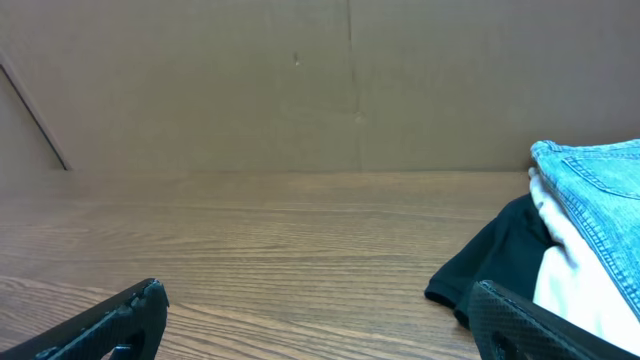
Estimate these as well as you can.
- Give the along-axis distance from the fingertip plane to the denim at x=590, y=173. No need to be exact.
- 28 cm.
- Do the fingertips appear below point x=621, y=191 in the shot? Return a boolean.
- True.
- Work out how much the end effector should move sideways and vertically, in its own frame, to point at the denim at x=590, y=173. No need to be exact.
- 32 cm to the right / 8 cm down.
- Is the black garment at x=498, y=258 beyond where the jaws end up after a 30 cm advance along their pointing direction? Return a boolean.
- False
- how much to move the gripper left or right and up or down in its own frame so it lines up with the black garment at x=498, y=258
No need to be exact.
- 19 cm to the right / 15 cm down.
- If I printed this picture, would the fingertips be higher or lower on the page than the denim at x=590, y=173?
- Lower.
